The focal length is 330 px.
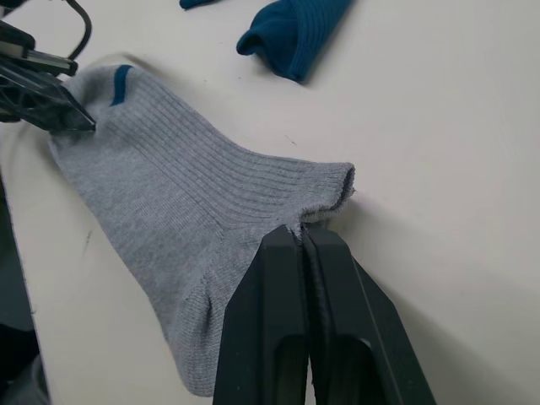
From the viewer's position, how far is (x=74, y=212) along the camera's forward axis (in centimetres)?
21.1

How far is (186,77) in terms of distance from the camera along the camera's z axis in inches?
9.71

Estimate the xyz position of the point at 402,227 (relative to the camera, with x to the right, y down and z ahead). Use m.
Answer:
(0.052, 0.011, 0.129)

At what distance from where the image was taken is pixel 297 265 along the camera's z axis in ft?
0.230

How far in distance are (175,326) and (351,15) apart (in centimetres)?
21.0

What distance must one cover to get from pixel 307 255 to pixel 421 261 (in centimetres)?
6.5

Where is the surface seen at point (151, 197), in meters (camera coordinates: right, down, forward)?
(-0.060, -0.002, 0.166)

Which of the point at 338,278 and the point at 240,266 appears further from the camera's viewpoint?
the point at 240,266

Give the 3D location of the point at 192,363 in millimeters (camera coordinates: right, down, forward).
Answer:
(-25, 52, 106)

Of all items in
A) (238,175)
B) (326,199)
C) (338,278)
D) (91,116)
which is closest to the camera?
(338,278)

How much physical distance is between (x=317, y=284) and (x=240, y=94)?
0.168 metres

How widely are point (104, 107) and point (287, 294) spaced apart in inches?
7.68

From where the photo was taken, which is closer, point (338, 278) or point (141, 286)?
point (338, 278)

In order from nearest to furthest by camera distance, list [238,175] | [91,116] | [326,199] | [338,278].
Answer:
[338,278] → [326,199] → [238,175] → [91,116]

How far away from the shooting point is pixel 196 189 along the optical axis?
0.516 ft

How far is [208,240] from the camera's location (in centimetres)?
13.6

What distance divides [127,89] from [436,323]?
0.660ft

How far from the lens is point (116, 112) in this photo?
0.200m

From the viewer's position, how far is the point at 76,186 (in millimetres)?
198

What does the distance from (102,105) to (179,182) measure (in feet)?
0.299

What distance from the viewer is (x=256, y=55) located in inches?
8.87

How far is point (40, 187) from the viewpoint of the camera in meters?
0.243

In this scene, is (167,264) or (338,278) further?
(167,264)
